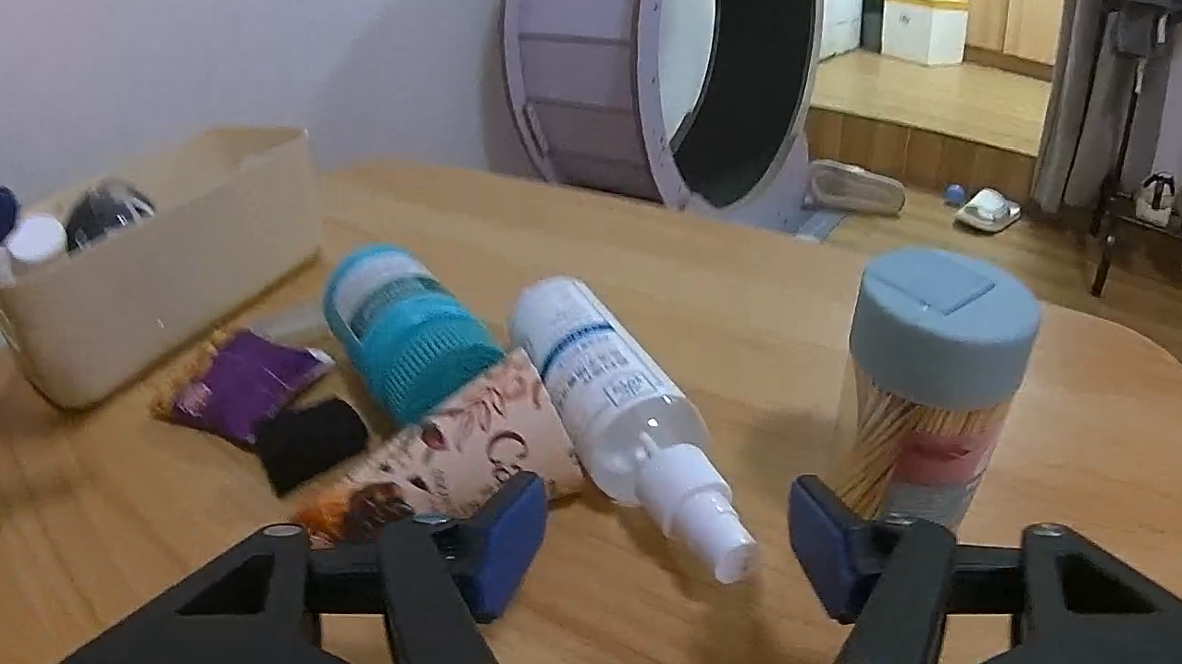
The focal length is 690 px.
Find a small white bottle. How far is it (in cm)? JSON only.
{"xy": [640, 436], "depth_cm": 19.5}
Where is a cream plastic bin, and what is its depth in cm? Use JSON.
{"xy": [233, 194], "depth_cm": 28.2}
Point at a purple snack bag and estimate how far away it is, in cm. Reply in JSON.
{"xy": [243, 378], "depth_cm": 23.6}
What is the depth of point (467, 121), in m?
1.222
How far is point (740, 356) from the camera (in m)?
0.280
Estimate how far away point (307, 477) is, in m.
0.210
